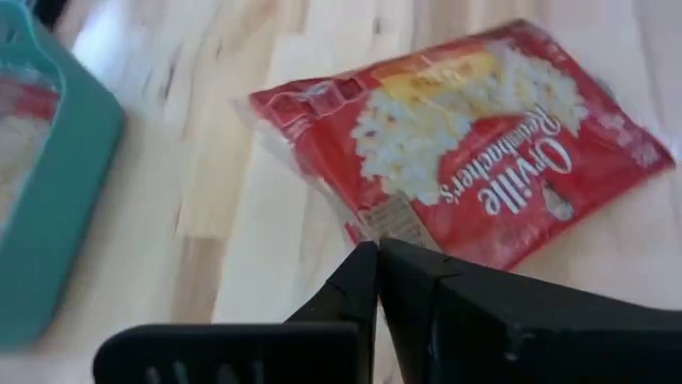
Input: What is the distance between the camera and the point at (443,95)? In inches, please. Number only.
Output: 5.7
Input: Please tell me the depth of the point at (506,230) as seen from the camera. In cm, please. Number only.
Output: 12.9
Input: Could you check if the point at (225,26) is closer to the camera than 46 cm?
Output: Yes.
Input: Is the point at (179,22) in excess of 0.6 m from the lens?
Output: No.
